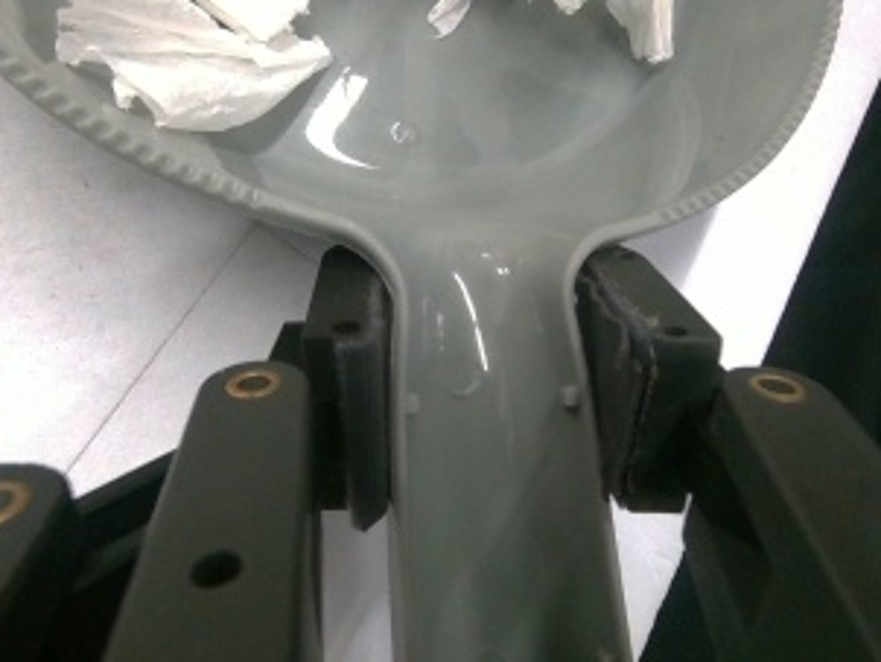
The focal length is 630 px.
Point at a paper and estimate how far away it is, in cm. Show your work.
Pixel: (208, 77)
Edge pixels: (109, 65), (325, 65)
Size in the image = 325 − 109 = 216 px
True size ≈ 3.5 cm
Depth = focal length × true size ÷ size in the image = 630 × 3.5 ÷ 216 = 10.2 cm
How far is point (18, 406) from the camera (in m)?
0.097
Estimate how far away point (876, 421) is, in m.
0.214
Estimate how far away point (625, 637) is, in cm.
7.6
